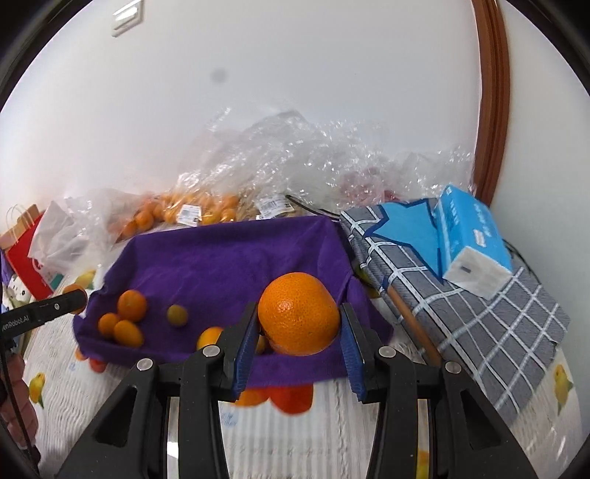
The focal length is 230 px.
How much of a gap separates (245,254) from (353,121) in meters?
0.324

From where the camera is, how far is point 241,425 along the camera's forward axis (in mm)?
147

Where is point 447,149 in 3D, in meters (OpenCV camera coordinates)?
(0.336, -0.229, 0.397)

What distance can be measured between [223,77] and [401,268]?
1.442ft

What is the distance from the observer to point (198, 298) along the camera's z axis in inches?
9.97

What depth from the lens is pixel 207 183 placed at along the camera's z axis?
1.329 feet

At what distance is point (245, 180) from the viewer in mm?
395

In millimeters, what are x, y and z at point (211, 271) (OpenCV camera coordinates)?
(-118, 28, 291)

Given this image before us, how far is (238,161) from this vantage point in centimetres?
39.7

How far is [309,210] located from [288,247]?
0.073 meters

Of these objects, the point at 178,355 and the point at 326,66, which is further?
the point at 326,66

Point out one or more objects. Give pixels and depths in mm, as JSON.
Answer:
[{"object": "bigger orange", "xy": [299, 313], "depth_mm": 99}]

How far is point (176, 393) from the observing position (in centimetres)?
6.2

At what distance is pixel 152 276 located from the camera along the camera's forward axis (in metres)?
0.284

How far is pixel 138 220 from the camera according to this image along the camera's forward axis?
0.379 metres

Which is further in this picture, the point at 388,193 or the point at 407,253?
the point at 388,193

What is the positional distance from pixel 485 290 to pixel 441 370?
0.726ft

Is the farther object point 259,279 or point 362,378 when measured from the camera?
point 259,279
